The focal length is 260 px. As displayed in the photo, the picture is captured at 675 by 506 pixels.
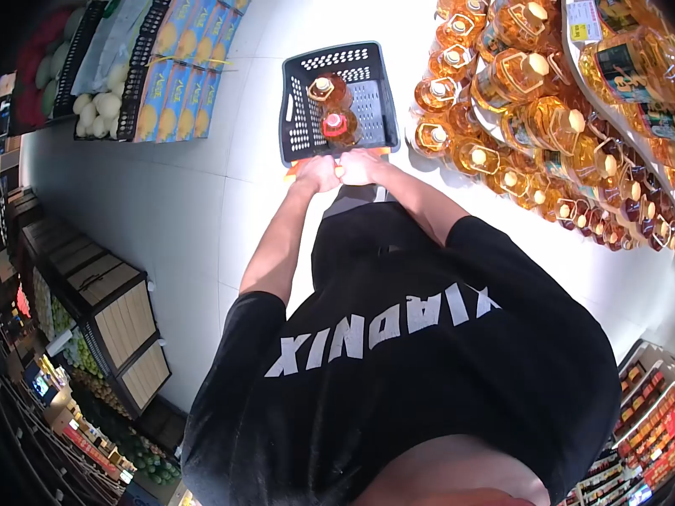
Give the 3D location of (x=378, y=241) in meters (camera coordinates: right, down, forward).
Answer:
(0.071, -0.020, 0.441)

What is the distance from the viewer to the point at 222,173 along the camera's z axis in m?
1.48

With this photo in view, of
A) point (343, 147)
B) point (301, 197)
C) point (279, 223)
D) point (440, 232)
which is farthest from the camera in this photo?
point (343, 147)

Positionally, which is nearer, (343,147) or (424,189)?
(424,189)

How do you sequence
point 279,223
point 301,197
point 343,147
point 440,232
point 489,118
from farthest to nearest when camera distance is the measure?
point 343,147 > point 489,118 > point 301,197 > point 279,223 > point 440,232

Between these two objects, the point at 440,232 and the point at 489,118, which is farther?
the point at 489,118

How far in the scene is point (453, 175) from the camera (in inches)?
49.52

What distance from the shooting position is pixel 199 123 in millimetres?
1259

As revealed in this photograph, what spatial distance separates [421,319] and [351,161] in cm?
40.4

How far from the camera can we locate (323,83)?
2.768 ft

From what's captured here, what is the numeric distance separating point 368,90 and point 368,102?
2.61 inches

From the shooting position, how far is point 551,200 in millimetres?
922

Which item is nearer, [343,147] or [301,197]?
[301,197]

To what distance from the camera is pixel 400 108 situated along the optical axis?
1110 mm

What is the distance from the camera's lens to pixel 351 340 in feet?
0.76

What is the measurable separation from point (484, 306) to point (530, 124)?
0.65 m

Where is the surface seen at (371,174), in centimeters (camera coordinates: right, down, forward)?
(6.6, -15.6, 49.5)

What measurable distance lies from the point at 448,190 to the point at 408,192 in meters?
0.89

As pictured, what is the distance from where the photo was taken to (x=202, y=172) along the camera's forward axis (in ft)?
4.72

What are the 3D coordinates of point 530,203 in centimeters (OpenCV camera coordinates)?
(90.3, -24.3, 95.4)

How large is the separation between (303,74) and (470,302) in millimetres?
1054

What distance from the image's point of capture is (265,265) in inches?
14.67

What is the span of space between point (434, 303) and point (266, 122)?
1525 millimetres
